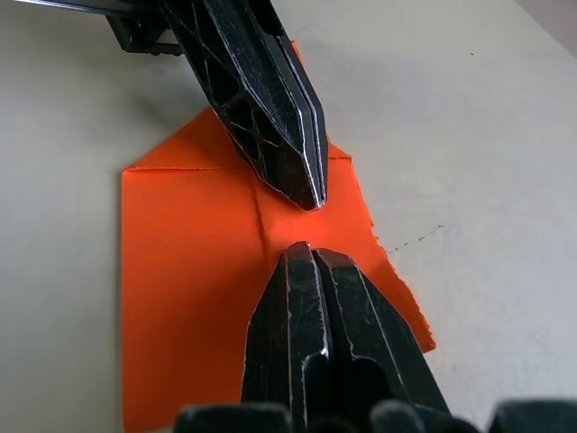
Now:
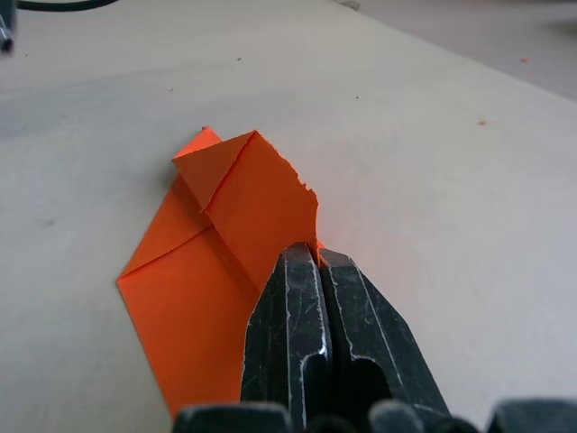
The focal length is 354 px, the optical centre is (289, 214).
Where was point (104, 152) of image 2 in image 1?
hidden
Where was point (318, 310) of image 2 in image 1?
on the gripper
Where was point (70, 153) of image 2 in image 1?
hidden
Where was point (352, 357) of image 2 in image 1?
on the gripper
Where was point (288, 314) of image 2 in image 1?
on the gripper
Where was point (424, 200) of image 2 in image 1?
[550, 248]
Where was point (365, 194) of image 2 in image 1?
[497, 220]
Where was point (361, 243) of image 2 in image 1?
[498, 280]
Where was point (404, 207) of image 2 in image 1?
[533, 249]
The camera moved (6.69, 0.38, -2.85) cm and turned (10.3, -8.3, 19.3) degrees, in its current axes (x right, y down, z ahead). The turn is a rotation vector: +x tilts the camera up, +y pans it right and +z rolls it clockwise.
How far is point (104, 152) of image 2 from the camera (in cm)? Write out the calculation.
Match in image 1: hidden, so can't triangulate
Depth ≈ 18.9 cm
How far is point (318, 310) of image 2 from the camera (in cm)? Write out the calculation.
Match in image 1: it moves with the camera, so can't triangulate
Depth ≈ 6.6 cm
